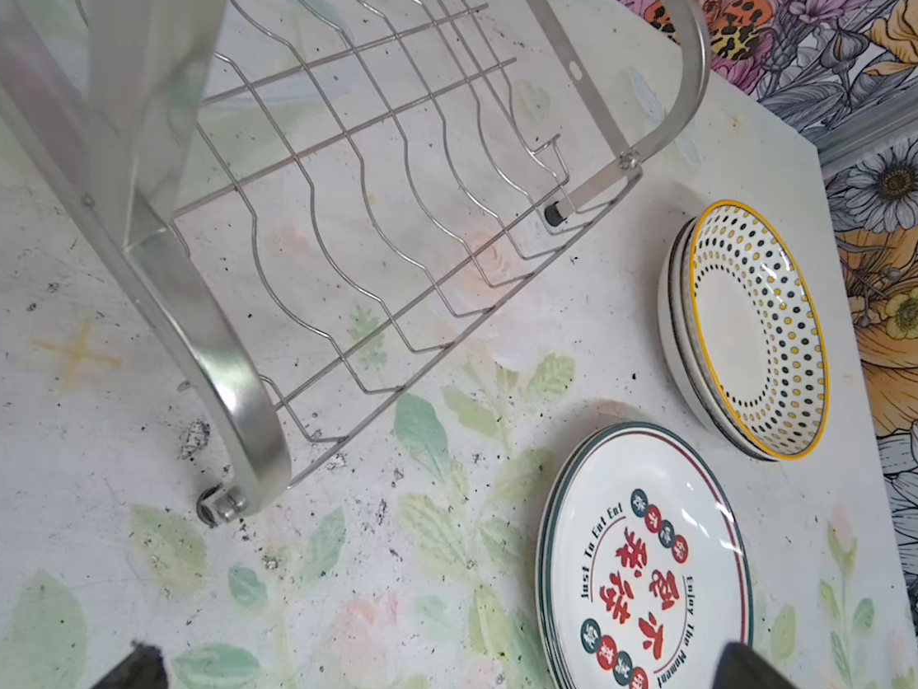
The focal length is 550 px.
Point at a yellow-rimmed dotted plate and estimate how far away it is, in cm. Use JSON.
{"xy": [752, 311], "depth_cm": 50.7}
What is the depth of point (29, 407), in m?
0.225
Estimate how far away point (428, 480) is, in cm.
31.8
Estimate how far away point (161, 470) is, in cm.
24.6
